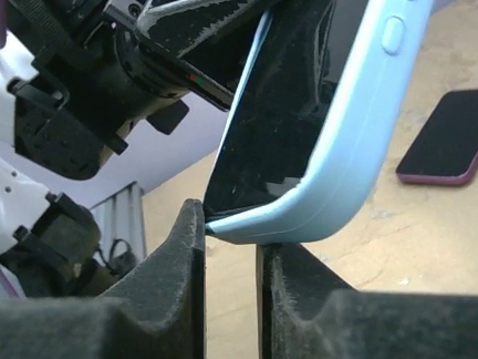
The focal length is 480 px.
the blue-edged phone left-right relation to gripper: Right.
